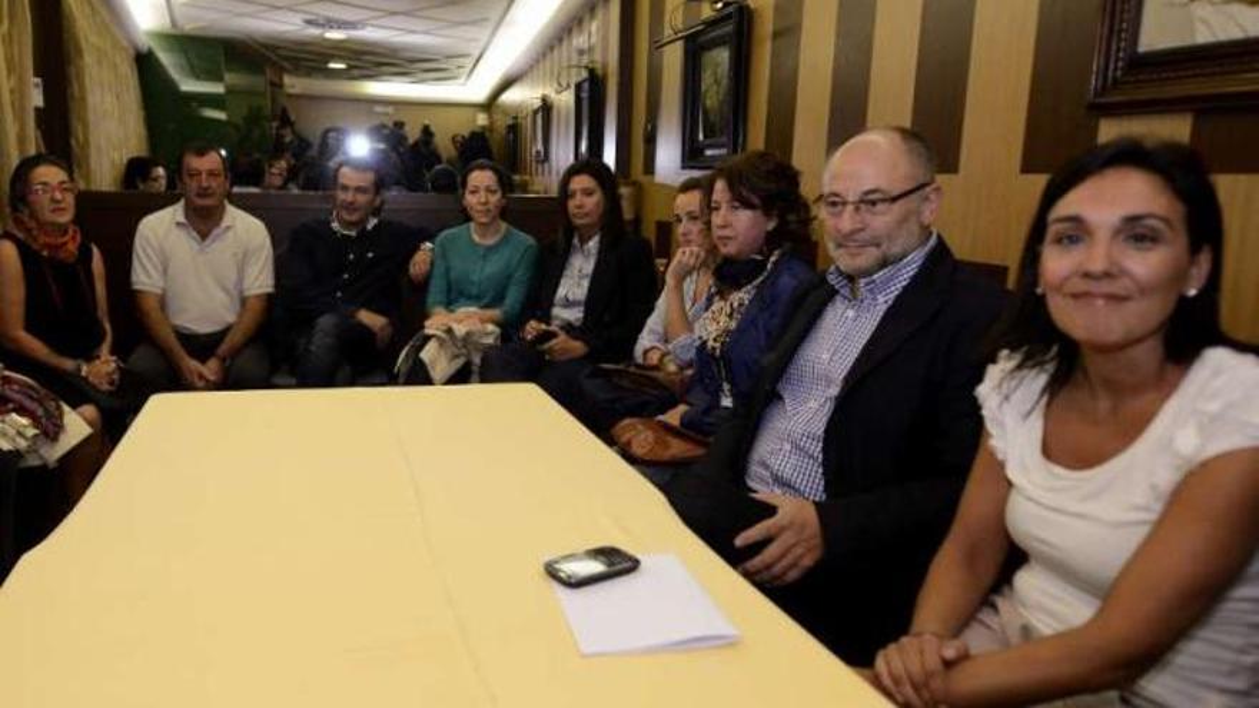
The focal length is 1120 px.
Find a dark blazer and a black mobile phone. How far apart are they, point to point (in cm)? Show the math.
Dark blazer: pixel (887, 441), depth ≈ 156.0 cm
Black mobile phone: pixel (590, 565), depth ≈ 120.8 cm
Difference across the image ≈ 41.8 cm
Depth difference = 156.0 - 120.8 = 35.2 cm
Distance = sqrt(difference across the image^2 + depth difference^2) = sqrt(41.8^2 + 35.2^2) = 54.6 cm
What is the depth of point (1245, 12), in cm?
151.4
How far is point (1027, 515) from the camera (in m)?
1.298
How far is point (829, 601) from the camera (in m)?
1.592
